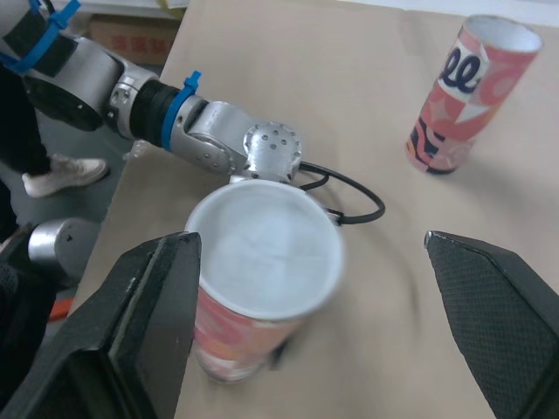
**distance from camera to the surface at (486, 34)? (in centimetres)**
approximately 29.8 centimetres

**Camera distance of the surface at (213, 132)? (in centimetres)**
approximately 29.6 centimetres

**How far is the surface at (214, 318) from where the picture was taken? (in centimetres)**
approximately 15.6 centimetres

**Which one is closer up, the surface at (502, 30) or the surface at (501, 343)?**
the surface at (501, 343)

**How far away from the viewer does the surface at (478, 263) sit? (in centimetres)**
approximately 7.8 centimetres

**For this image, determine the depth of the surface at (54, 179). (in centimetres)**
approximately 117.7 centimetres

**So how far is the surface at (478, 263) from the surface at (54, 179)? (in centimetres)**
approximately 138.4 centimetres

